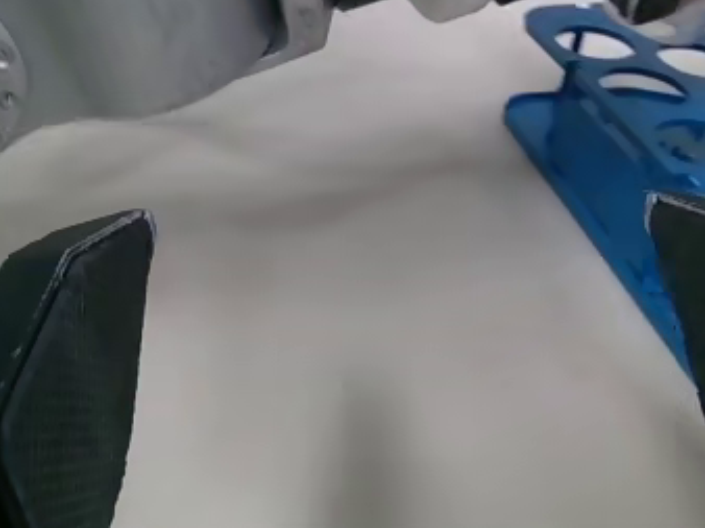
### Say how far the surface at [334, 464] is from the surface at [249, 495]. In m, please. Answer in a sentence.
From the surface at [334, 464] to the surface at [249, 495] it is 0.021 meters.

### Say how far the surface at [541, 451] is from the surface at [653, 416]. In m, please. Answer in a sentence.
From the surface at [541, 451] to the surface at [653, 416] it is 0.034 meters.

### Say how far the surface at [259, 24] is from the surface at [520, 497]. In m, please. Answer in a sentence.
From the surface at [259, 24] to the surface at [520, 497] it is 0.119 meters.

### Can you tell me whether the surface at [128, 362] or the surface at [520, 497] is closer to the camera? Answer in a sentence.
In the comparison between the surface at [128, 362] and the surface at [520, 497], the closer to the camera is the surface at [128, 362].

